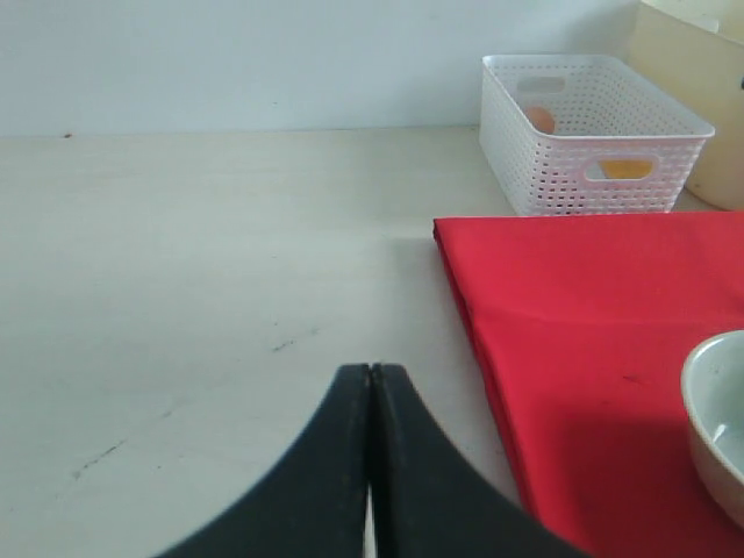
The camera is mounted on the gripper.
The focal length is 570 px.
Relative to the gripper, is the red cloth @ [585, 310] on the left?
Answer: no
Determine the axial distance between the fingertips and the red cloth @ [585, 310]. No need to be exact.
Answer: 25 centimetres
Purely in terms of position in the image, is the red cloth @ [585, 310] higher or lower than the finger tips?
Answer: higher
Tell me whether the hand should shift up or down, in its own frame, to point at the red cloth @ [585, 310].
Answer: down
